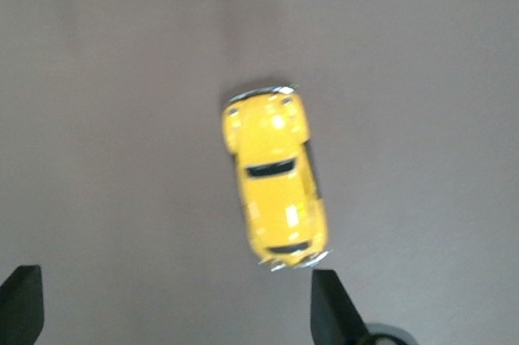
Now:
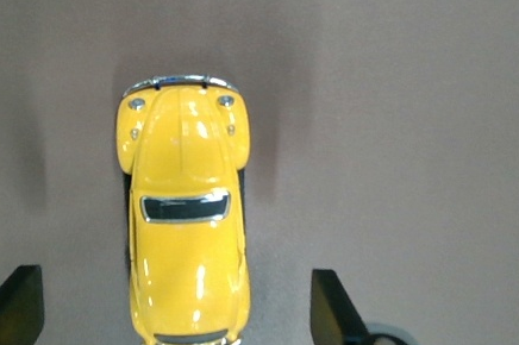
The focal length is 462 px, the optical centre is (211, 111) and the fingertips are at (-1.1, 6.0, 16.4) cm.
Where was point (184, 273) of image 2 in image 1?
[276, 208]
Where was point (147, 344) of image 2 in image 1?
[262, 260]
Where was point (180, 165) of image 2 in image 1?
[263, 144]
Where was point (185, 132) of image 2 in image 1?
[264, 124]
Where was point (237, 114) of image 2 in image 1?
[295, 108]
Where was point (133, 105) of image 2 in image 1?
[231, 112]
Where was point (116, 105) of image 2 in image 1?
[220, 114]
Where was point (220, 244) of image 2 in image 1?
[295, 188]
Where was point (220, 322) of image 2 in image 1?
[306, 236]
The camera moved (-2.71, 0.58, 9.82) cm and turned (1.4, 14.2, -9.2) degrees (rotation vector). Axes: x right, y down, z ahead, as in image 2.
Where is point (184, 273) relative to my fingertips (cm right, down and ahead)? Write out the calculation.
Match in image 1: (276, 208)
Lens distortion: small
With the camera's turn undone = (276, 208) rotated by (-1.4, -14.2, 9.2) degrees = (144, 220)
Shift in y = 220 - 273 = -53 px
Pixels from centre = 220 - 111 = 109 px
Depth = (focal length · move down - pixels from centre · move ahead) / shift = (462 · 0.58 - 109 · 9.82) / (-53) = (267.96 - 1070.38) / (-53) = -802.42 / (-53) = 15.1 cm
Right of the camera = (x - centre x) · depth / focal length = (184 - 211) · 15.1 / 462 = -0.9 cm
Down from the camera = (y - centre y) · depth / focal length = (273 - 111) · 15.1 / 462 = 5.3 cm
Offset = (right, down, depth) - fingertips = (-0.9, 5.3, 15.1) - (-1.1, 6.0, 16.4) = (0.2, -0.7, -1.3) cm
Would closing now pinch that exact spot? yes
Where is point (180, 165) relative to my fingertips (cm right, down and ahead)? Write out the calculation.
Match in image 1: (263, 144)
Lens distortion: small
With the camera's turn undone = (263, 144) rotated by (-1.4, -14.2, 9.2) degrees = (141, 154)
Shift in x = 141 - 180 = -39 px
Pixels from centre = 141 - 211 = -70 px
Depth = (focal length · move right - pixels from centre · move ahead) / shift = (462 · (-2.71) - (-70) · 9.82) / (-39) = (-1252.02 - (-687.4)) / (-39) = -564.62 / (-39) = 14.5 cm
Right of the camera = (x - centre x) · depth / focal length = (180 - 211) · 14.5 / 462 = -1.0 cm
Down from the camera = (y - centre y) · depth / focal length = (165 - 111) · 14.5 / 462 = 1.7 cm
Offset = (right, down, depth) - fingertips = (-1.0, 1.7, 14.5) - (-1.1, 6.0, 16.4) = (0.1, -4.3, -1.9) cm
Would closing now pinch that exact spot? no
